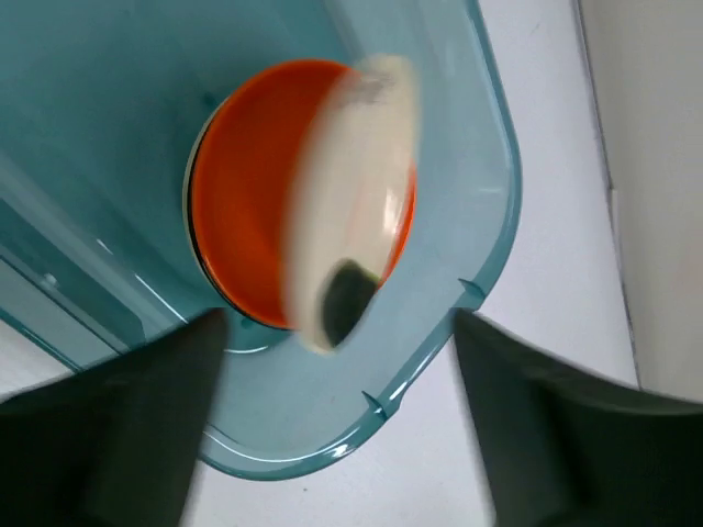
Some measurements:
Say whether the point at x=618, y=163 is located less than 30 inches from the camera that shot this.
Yes.
Tell which is farther away: the point at x=603, y=32 or the point at x=104, y=202.
The point at x=603, y=32.
Can you tell how far the point at x=210, y=15 is from the camera (inches)?
Around 9.0 inches.
Figure out whether the point at x=406, y=29 or the point at x=281, y=100 is nearer the camera.
The point at x=281, y=100.
Would the point at x=196, y=232 be more than 3.2 inches from the camera in this shot?
Yes.
How far would I have to move to get from the point at x=210, y=15 to the point at x=406, y=29 in a straight line (inches)?
Around 5.4 inches.
